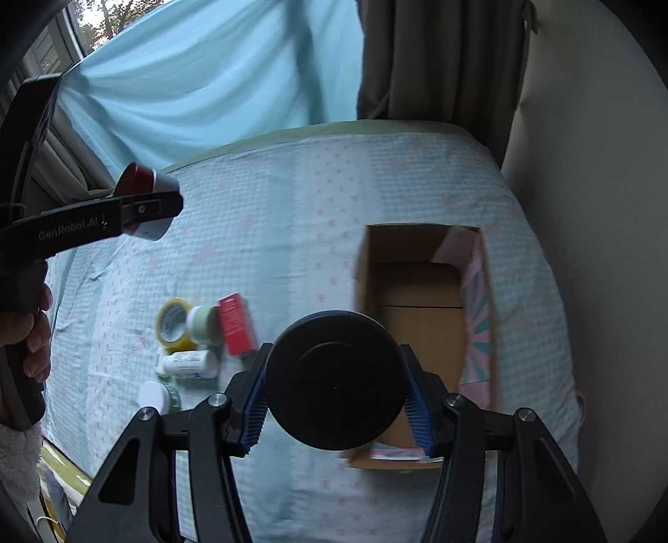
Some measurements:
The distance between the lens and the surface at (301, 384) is 83 mm.
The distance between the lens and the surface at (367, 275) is 341 mm.
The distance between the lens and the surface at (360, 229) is 468 mm.
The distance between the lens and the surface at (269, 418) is 353 mm.
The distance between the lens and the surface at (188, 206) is 576 mm.
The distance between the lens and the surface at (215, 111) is 734 mm.
